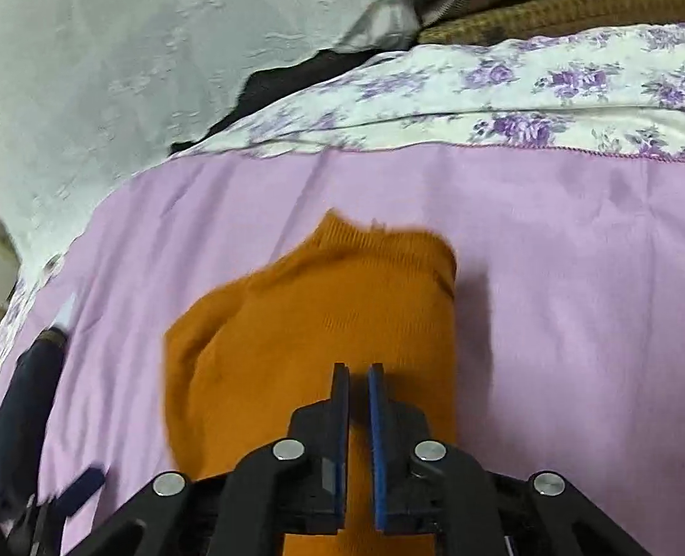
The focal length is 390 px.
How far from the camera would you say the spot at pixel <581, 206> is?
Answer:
Around 17.5 cm.
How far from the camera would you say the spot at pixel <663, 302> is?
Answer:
Around 12.8 cm.
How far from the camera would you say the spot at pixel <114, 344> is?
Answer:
Around 33.3 cm.
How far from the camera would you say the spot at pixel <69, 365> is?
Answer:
Around 34.0 cm.
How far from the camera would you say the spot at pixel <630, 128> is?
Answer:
Around 17.0 cm.
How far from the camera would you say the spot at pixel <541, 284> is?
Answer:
Around 17.0 cm.
